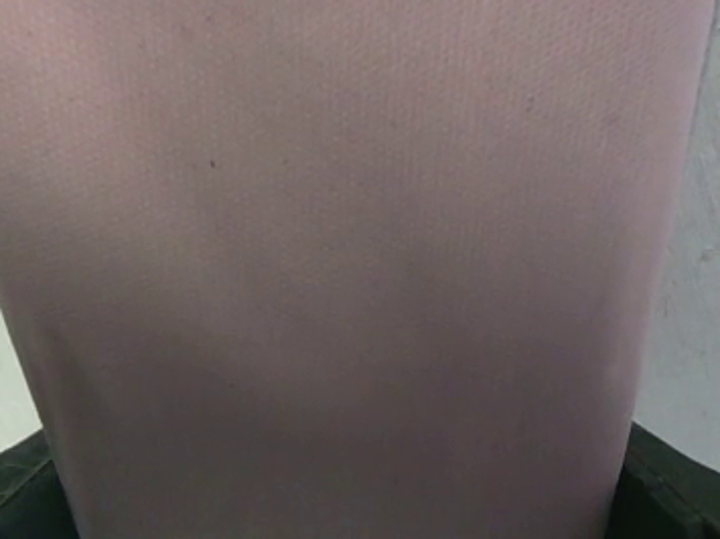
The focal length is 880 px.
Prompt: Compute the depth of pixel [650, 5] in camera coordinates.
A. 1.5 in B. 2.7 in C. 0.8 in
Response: B

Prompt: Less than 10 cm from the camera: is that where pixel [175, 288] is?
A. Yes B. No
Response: A

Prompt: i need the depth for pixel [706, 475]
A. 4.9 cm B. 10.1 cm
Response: B

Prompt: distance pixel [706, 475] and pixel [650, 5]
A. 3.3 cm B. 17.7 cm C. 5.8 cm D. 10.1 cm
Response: C

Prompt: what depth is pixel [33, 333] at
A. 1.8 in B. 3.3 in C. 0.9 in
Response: B

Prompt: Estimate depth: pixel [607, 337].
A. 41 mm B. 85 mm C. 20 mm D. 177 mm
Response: B

